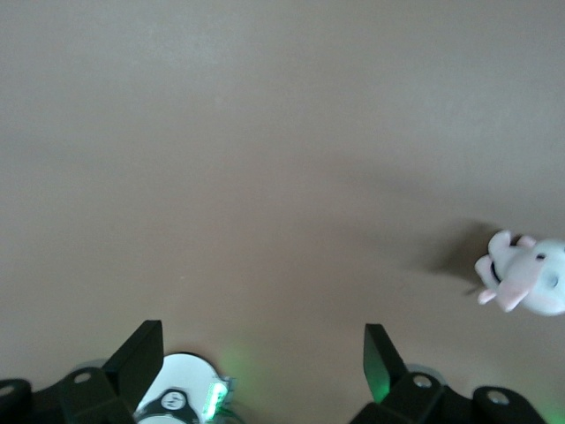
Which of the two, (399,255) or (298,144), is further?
(399,255)

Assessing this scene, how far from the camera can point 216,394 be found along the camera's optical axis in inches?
28.01

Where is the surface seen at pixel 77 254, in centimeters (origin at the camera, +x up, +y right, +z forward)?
(-7.4, -39.5, 64.5)

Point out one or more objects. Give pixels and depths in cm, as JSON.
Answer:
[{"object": "puppy plush", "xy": [525, 283], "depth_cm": 51.6}]

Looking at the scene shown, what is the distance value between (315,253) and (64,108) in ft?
1.623

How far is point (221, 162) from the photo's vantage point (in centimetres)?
58.6

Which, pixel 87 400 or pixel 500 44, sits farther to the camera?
pixel 500 44

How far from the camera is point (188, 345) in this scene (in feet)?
2.326

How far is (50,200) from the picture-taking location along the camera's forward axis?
0.611 m

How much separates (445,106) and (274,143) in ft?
0.936

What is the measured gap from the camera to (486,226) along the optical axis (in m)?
0.617

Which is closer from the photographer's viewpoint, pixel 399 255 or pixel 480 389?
pixel 480 389

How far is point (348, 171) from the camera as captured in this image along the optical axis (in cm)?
58.9

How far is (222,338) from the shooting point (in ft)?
2.304

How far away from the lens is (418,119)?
1.835ft

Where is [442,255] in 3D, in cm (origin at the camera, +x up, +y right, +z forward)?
(-7.5, 29.5, 63.7)

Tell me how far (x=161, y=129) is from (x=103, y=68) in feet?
0.411

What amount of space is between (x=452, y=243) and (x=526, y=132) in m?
0.221
